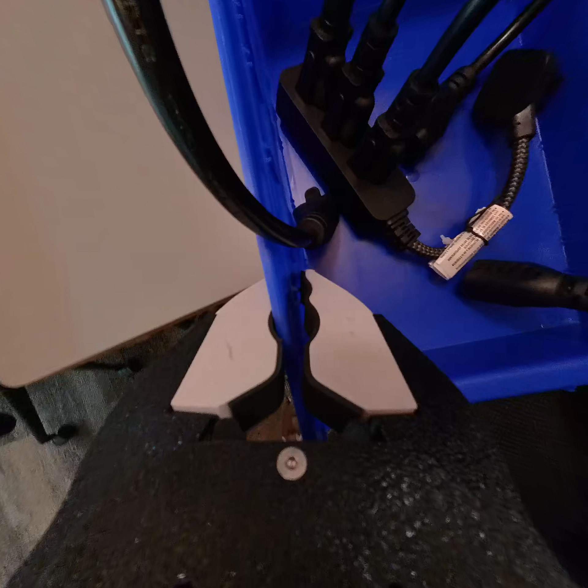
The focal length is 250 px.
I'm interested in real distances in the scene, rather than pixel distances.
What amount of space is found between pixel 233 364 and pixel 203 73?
9.40 inches

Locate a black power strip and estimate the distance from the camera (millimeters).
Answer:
(343, 152), 152 millimeters

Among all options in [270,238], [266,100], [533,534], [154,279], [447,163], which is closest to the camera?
[533,534]

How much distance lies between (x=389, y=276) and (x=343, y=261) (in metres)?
0.04

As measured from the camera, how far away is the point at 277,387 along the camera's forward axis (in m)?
0.07

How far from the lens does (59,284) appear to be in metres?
0.21

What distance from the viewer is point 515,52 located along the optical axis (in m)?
0.15

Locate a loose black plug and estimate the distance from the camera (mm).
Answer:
(522,286), 141 mm

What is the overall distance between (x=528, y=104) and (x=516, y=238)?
8.0 centimetres

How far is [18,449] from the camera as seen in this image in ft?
3.34

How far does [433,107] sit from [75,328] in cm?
31.2

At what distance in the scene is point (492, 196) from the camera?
17.7cm

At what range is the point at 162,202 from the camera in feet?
0.66

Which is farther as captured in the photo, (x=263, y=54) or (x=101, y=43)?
(x=101, y=43)

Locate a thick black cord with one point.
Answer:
[178, 127]

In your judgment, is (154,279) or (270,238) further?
(154,279)

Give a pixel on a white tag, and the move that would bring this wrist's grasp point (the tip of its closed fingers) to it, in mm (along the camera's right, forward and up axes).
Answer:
(471,242), offset (115, 17, 23)

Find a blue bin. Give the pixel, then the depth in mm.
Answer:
[273,280], 94 mm

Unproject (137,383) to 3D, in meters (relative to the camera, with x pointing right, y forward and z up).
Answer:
(-0.043, 0.068, -0.025)

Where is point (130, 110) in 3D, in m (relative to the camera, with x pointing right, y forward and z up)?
(-0.134, 0.202, 0.150)

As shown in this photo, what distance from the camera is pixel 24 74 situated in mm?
207

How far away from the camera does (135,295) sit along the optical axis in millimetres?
203
